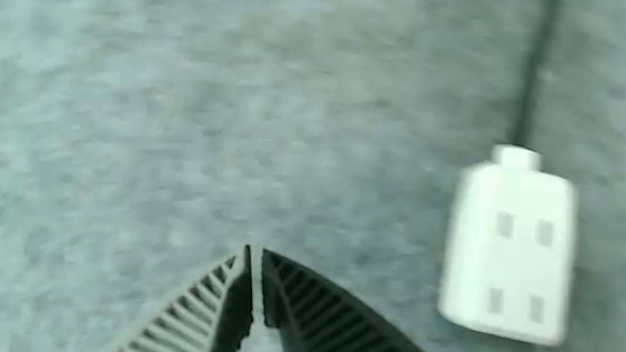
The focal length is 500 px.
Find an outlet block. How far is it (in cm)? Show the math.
Pixel: (508, 251)
Opposite edges: (500, 336), (525, 147)
Size in pixels = √((525 - 500)² + (336 - 147)²) = 191 px
Real size ≈ 5.6 cm
Distance from the camera = focal length · real size / size in pixels = 500 · 5.6 / 191 = 14.7 cm
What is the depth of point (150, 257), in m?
0.165
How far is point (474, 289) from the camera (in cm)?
14.1
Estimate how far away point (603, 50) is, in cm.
17.1
